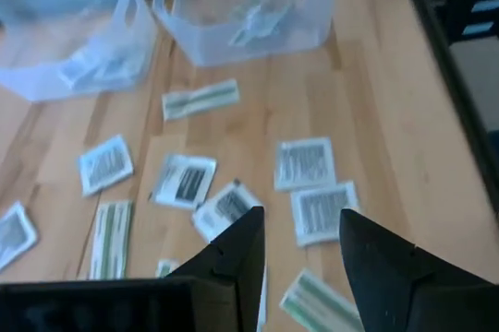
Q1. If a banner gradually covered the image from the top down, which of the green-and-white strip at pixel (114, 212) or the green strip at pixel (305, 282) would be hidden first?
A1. the green-and-white strip

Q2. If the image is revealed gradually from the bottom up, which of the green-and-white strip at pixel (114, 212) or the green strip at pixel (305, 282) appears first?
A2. the green strip

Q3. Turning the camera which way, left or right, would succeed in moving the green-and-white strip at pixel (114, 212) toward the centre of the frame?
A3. left

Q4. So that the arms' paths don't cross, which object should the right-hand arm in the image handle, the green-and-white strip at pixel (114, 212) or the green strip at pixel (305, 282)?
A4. the green strip

